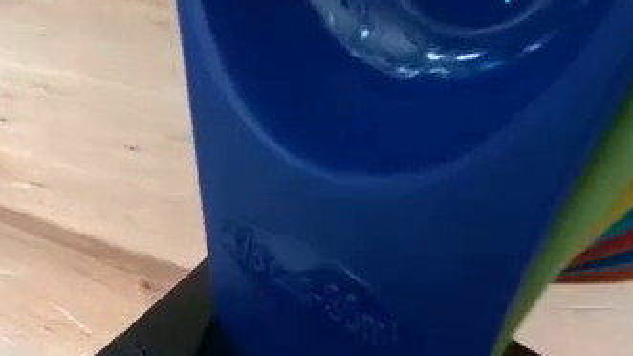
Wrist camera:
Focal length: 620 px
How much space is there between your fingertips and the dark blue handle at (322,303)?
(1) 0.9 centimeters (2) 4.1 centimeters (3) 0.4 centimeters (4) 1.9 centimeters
(2) 4.1 centimeters
